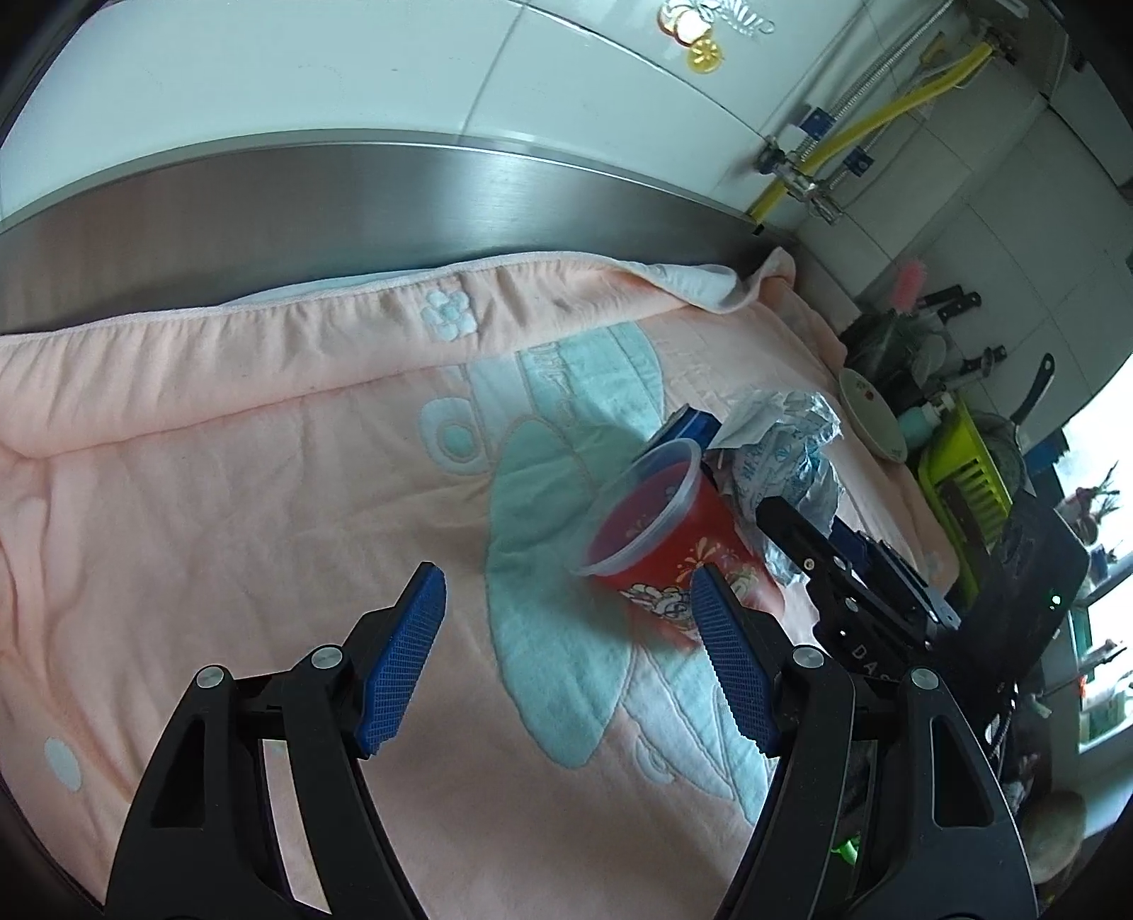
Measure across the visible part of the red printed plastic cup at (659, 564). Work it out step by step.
True size ≈ 6.6 cm
Endpoints: (615, 589), (734, 522)
Size in pixels = √((734 - 615)² + (589 - 522)²) = 137 px
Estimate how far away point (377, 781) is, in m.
0.13
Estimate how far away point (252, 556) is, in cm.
15.8
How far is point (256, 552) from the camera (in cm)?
16.0
